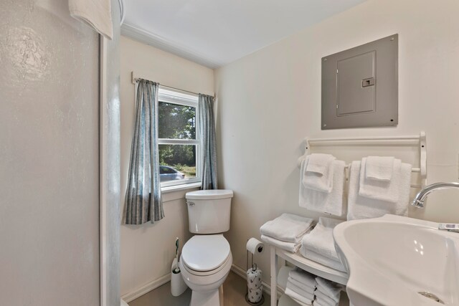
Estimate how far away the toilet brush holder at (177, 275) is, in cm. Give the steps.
Endpoints: (176, 258), (176, 296)
Real span ≈ 32.6 cm
Span in the image = 296 − 258 = 38 px
Focal length ≈ 190 px
Depth = focal length × real span ÷ span in the image = 190 × 32.6 ÷ 38 = 163.0 cm
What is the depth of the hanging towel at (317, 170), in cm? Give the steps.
Endpoints: (321, 153), (316, 190)
Real span ≈ 24.2 cm
Span in the image = √((321 − 316)² + (190 − 153)²) = 37 px
Depth = focal length × real span ÷ span in the image = 190 × 24.2 ÷ 37 = 124.3 cm
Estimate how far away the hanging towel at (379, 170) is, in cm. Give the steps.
Endpoints: (364, 168), (396, 168)
Real span ≈ 16.9 cm
Span in the image = 396 − 364 = 32 px
Depth = focal length × real span ÷ span in the image = 190 × 16.9 ÷ 32 = 100.3 cm
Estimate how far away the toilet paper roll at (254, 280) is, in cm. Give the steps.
Endpoints: (252, 268), (252, 289)
Real span ≈ 17.8 cm
Span in the image = 289 − 268 = 21 px
Depth = focal length × real span ÷ span in the image = 190 × 17.8 ÷ 21 = 161.0 cm
